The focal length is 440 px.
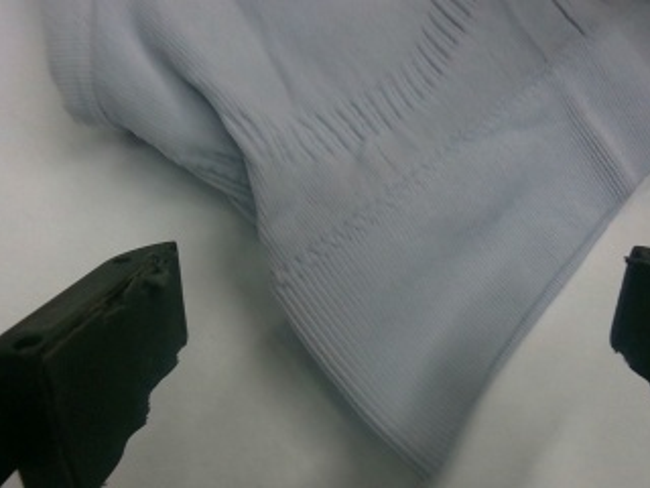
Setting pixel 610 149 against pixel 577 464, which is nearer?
pixel 577 464

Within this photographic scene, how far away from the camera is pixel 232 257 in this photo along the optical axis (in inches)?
5.40

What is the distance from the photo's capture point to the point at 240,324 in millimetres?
128

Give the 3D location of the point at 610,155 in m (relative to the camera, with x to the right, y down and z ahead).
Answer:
(0.109, -0.034, 0.160)

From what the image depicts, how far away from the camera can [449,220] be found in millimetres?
127

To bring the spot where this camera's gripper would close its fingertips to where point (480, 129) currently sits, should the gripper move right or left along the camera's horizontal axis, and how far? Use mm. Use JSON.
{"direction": "right", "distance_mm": 33}

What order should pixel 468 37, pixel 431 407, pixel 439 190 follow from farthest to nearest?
pixel 468 37
pixel 439 190
pixel 431 407

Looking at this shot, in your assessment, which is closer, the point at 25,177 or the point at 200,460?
the point at 200,460

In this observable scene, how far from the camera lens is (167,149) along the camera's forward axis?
12.3cm

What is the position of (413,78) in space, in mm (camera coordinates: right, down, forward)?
(29, -54, 141)

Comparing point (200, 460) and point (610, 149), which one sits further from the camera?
point (610, 149)

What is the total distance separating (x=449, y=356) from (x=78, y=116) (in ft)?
0.391

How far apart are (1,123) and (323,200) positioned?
115mm

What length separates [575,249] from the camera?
14.8 cm

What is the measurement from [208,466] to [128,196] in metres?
0.084

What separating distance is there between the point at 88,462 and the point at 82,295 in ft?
0.078

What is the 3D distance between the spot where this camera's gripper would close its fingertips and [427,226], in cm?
2.0

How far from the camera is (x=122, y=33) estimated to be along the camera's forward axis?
120mm

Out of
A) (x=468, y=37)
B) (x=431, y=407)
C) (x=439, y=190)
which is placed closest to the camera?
(x=431, y=407)

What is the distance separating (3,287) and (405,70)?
134 millimetres

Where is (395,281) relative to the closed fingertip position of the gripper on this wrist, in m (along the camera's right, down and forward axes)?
(0.000, 0.002, 0.002)

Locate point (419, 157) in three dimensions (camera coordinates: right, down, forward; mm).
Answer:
(28, -26, 130)

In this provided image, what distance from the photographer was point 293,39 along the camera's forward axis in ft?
0.444

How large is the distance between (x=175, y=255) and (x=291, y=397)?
0.054m

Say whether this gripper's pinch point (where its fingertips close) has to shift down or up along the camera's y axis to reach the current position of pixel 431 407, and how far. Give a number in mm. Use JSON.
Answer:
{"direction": "down", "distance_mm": 32}

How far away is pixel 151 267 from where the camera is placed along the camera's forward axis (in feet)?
0.265

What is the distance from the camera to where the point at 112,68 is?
0.118 meters
